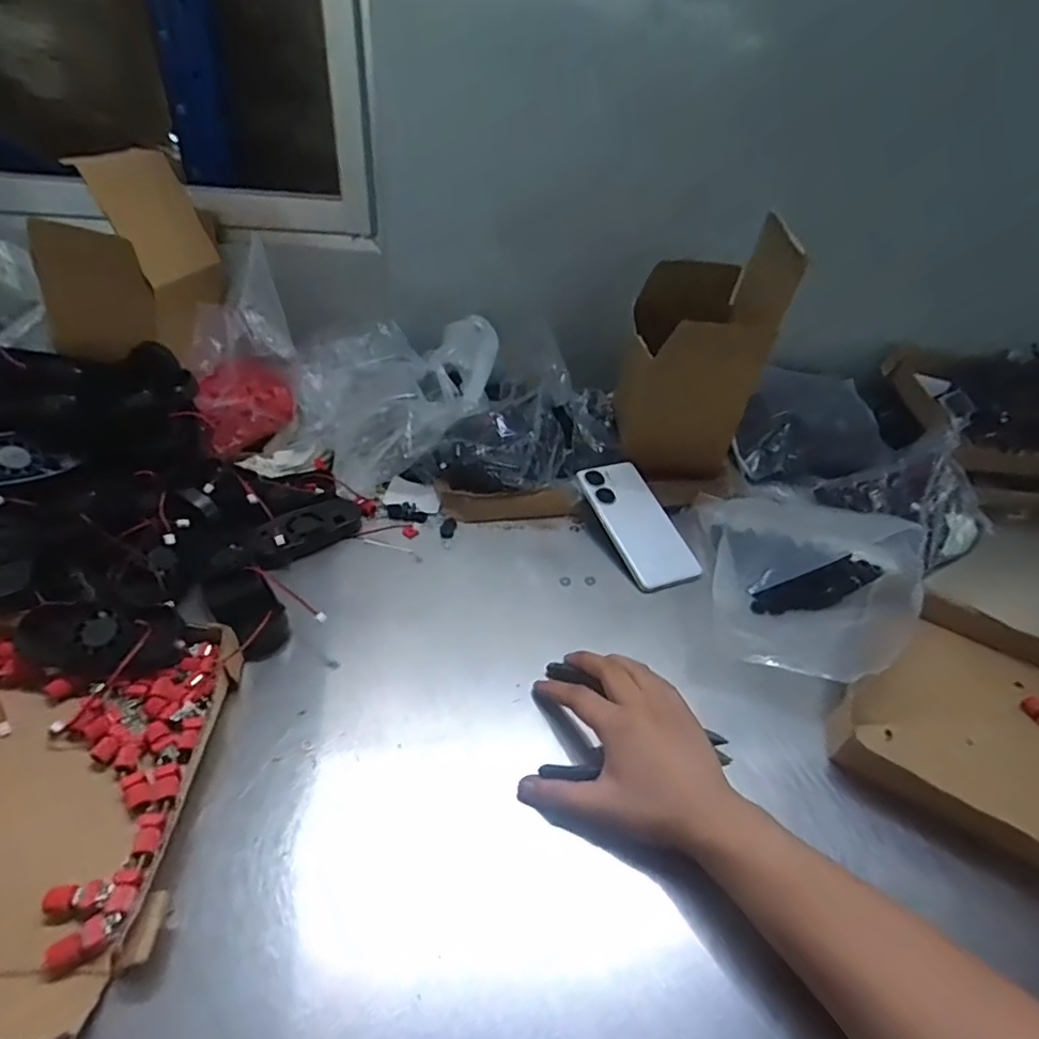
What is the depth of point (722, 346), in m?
0.61
